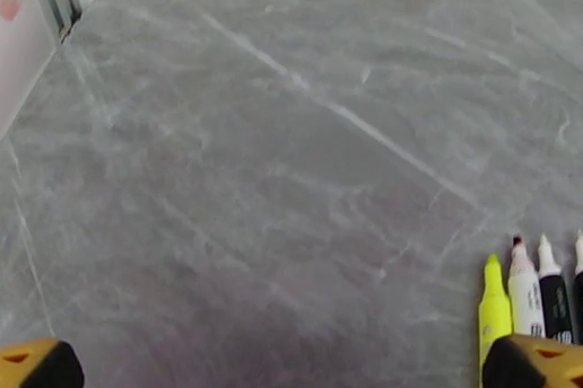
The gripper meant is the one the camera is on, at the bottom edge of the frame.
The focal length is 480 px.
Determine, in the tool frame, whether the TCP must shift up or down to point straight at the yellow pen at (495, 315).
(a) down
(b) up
a
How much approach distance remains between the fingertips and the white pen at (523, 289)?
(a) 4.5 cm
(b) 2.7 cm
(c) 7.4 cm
c
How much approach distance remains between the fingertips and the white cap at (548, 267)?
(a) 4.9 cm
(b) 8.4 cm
b
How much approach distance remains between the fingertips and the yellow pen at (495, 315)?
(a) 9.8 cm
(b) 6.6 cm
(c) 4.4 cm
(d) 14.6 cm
b
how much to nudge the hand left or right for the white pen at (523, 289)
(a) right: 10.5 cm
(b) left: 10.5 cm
a
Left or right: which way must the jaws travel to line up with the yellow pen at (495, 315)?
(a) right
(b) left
a
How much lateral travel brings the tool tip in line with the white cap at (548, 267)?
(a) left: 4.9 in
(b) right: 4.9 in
b
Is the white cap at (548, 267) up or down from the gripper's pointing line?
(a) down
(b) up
a
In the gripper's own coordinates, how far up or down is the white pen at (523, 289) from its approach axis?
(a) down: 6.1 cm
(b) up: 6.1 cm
a
